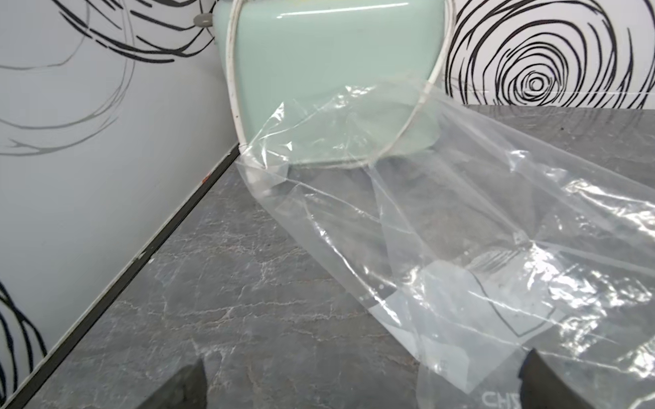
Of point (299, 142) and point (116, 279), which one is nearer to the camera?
point (299, 142)

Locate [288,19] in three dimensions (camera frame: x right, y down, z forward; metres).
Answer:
(-0.032, -0.149, 0.287)

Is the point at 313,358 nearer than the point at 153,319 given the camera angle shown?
Yes

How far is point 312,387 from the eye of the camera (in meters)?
0.22

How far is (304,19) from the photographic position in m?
0.29

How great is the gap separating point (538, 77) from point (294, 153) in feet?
1.33

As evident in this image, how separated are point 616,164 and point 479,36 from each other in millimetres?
232

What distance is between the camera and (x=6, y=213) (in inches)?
11.32

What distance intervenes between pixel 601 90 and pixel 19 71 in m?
0.65

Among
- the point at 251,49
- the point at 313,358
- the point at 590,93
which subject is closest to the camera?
the point at 313,358

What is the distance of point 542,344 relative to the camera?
209 mm

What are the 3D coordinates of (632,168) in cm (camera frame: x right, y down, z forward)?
(31.5, -3.4, 31.7)

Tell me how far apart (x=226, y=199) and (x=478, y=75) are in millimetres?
384

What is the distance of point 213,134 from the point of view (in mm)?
496

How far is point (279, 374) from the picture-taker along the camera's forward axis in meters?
0.23

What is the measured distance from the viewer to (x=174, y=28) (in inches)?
16.57

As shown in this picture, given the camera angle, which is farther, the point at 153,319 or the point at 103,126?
the point at 103,126

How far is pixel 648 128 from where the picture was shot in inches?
14.29

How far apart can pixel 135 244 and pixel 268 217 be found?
0.17 m

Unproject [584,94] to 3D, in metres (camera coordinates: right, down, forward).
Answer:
(0.368, -0.147, 0.441)

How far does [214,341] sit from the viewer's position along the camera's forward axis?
0.25 metres

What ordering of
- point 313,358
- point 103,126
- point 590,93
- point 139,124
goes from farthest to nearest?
1. point 590,93
2. point 139,124
3. point 103,126
4. point 313,358

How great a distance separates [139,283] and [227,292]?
8.0cm
